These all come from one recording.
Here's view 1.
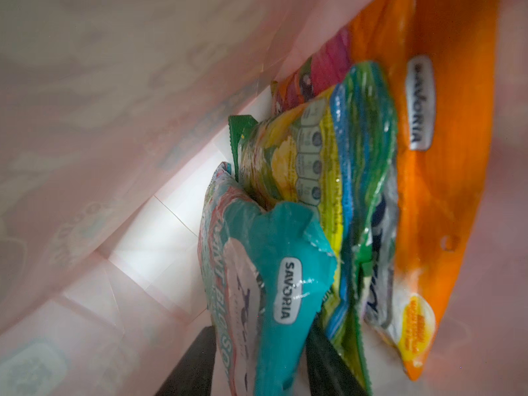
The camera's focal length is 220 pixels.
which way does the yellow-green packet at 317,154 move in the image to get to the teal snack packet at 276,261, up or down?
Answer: down
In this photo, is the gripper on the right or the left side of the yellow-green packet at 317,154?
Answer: left
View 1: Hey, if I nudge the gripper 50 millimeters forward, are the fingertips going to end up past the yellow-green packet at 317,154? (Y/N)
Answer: Y
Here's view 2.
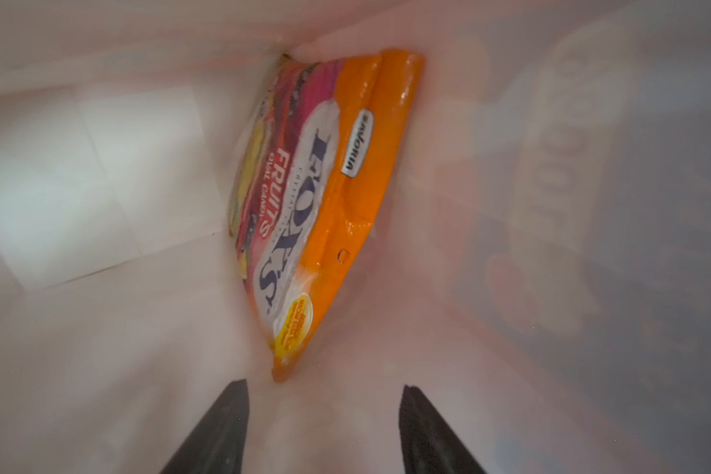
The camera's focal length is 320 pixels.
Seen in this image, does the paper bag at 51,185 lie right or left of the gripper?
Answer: left
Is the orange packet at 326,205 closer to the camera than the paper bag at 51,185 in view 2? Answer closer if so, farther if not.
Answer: closer
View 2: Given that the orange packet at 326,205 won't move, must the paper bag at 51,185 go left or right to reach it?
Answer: right
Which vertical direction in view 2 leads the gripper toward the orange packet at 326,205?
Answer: up
